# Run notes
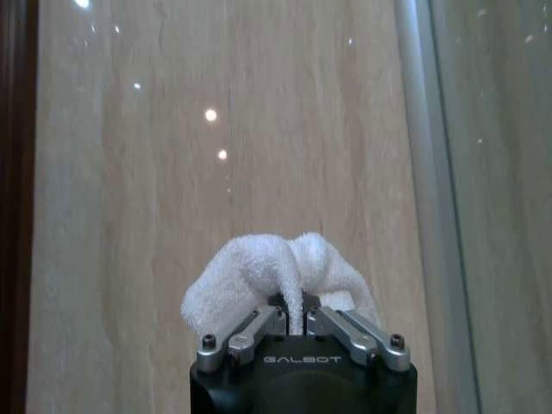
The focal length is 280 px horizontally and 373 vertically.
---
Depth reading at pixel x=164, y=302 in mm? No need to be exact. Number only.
332
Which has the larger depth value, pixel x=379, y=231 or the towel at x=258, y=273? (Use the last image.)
pixel x=379, y=231
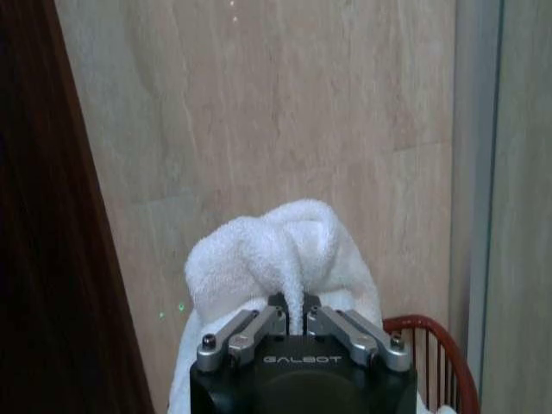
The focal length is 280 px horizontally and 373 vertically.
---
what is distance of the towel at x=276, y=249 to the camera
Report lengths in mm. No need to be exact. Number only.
192
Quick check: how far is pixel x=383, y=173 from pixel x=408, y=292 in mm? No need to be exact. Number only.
165
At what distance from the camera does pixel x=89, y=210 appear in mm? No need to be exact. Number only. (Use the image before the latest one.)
334
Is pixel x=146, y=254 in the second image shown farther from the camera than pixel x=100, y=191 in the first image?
Yes
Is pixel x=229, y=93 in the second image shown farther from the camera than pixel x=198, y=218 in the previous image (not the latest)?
Yes
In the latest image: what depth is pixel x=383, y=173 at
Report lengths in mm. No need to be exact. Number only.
434
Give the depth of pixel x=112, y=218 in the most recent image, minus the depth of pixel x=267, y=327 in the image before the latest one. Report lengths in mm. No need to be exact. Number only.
277
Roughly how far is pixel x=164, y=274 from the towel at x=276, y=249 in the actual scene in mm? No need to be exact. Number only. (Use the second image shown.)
323
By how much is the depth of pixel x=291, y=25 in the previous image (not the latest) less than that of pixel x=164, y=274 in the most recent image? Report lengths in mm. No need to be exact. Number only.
72
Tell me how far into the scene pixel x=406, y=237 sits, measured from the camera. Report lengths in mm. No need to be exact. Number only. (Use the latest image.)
455
